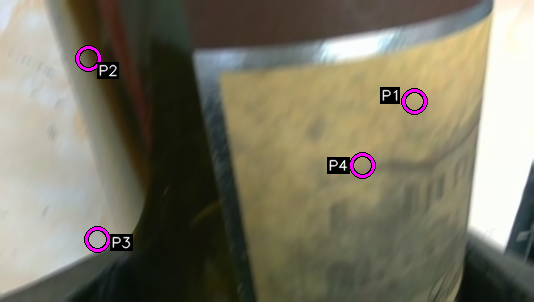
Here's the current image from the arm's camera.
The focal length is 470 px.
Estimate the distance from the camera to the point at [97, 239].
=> 21.1 centimeters.
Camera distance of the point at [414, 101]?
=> 6.6 centimeters.
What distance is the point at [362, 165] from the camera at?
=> 6.7 centimeters.
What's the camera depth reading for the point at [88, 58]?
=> 7.5 centimeters.
